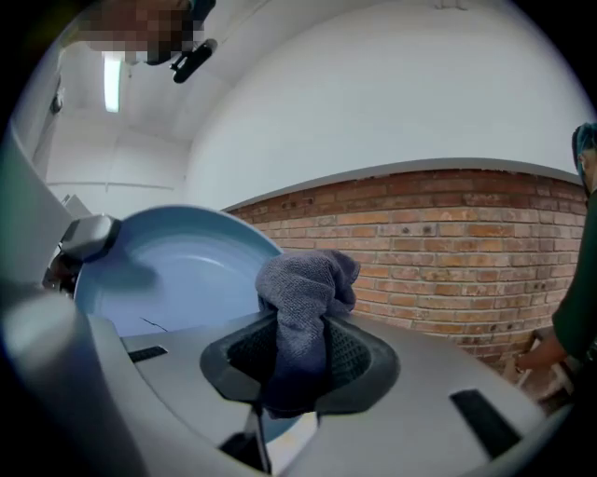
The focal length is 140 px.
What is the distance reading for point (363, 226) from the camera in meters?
0.633

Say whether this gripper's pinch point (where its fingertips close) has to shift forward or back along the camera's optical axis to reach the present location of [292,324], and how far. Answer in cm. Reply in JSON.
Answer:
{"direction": "back", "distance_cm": 2.4}

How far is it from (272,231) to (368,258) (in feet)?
2.217

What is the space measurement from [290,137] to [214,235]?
31.81 inches

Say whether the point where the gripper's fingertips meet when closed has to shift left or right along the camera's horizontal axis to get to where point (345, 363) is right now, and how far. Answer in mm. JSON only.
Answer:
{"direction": "right", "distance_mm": 35}

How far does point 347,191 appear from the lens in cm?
67.3

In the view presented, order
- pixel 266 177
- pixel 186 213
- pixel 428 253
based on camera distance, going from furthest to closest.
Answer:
pixel 266 177 > pixel 428 253 > pixel 186 213

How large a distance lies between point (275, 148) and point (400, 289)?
1.008 meters

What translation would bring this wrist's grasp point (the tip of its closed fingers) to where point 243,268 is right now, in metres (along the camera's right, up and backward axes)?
(-0.049, 0.022, -0.028)

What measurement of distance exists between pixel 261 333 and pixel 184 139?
4.250 meters

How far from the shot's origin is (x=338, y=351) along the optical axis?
0.245ft

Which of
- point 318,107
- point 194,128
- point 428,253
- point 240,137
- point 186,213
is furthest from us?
point 194,128

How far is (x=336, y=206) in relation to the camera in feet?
2.342

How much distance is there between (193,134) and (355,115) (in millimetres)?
3676

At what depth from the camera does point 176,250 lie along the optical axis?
4.47 inches

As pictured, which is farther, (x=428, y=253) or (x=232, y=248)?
(x=428, y=253)

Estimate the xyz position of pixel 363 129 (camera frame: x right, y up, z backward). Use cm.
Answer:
(26.4, 45.0, -46.8)

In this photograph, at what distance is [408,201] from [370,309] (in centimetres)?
53.4

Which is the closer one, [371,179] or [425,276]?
[425,276]

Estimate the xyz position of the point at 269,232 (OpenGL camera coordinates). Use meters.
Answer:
(-0.230, 0.041, -1.054)

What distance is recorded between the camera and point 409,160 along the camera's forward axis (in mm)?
384

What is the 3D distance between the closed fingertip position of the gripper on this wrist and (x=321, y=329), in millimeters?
32

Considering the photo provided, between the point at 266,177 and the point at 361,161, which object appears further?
the point at 266,177

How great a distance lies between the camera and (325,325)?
0.290 feet

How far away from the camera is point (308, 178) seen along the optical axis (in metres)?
0.644

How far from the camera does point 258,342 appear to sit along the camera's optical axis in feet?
0.234

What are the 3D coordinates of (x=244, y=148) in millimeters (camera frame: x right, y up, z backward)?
(-439, 721, -984)
